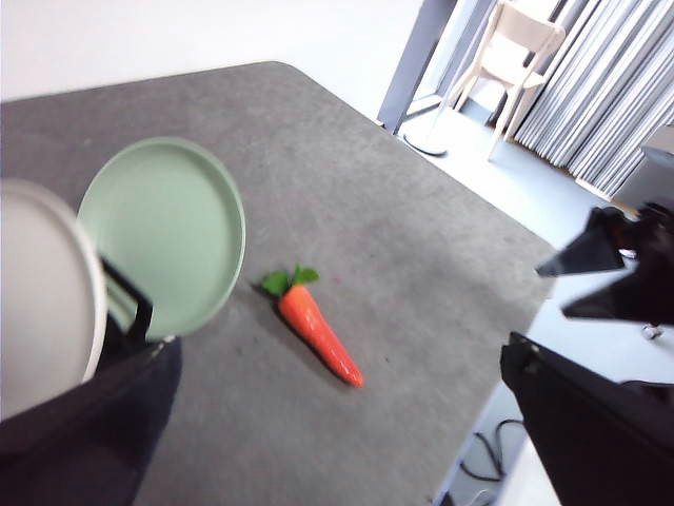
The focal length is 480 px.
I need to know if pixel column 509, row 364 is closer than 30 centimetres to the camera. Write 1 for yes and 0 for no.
1
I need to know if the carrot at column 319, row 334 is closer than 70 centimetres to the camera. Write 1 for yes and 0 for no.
1
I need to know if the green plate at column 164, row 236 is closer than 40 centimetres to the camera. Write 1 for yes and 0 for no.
0
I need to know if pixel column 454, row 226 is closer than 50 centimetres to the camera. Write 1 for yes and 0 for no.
0
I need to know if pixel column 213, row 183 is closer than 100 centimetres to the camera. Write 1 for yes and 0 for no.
1
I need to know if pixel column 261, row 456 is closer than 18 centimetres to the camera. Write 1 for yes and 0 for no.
0
